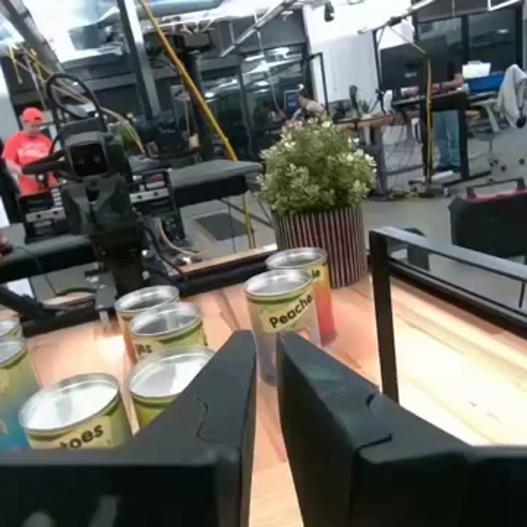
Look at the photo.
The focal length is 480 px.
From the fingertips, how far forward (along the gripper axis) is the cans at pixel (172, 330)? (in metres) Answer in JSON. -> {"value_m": 0.265}
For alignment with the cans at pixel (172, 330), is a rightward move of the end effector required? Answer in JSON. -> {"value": false}
